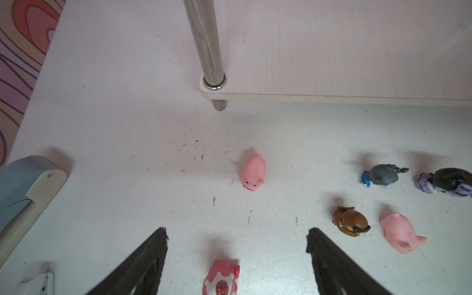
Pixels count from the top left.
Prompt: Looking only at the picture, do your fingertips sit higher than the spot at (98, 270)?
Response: Yes

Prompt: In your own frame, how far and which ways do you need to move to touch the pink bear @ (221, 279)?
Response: Left by 1.7 cm; down by 11.4 cm; forward by 3.5 cm

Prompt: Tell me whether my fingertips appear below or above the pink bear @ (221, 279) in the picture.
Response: Above

